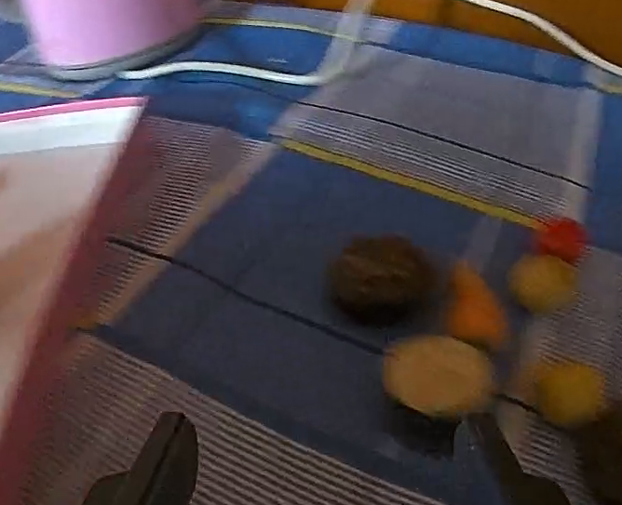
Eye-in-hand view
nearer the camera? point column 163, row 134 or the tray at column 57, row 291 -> tray at column 57, row 291
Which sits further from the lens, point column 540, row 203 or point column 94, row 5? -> point column 94, row 5
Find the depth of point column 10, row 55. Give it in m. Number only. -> 0.49
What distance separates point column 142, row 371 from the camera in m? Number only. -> 0.22
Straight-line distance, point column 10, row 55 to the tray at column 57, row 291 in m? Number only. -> 0.40
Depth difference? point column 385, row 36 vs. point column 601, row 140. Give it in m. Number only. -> 0.11
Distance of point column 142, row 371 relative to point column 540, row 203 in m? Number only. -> 0.22
